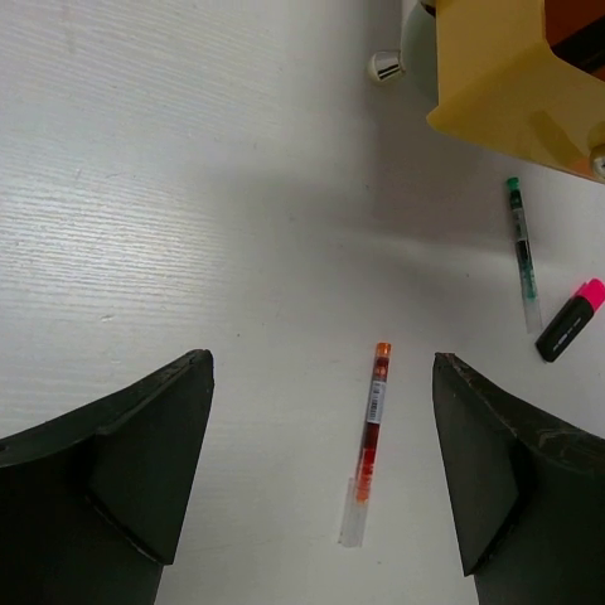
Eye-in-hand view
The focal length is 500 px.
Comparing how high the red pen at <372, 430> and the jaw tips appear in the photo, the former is lower.
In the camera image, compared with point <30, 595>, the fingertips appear higher.
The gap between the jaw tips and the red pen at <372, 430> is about 214 mm.
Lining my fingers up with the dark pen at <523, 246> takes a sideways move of 172 mm right.
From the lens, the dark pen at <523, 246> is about 448 mm away.
